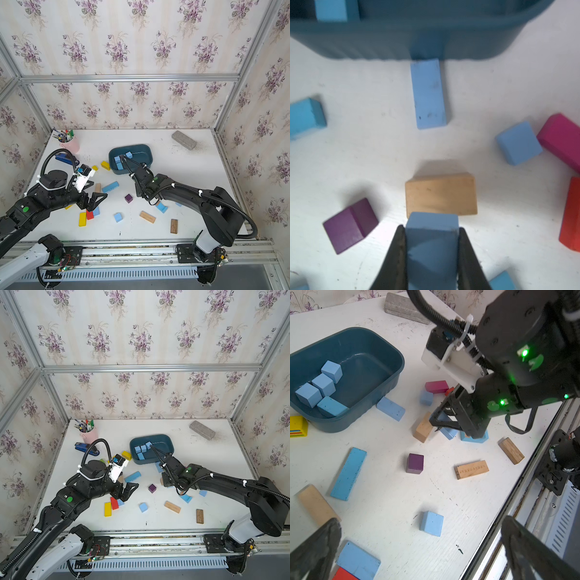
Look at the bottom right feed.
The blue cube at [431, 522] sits 7.9 in from the gripper's fingertips.
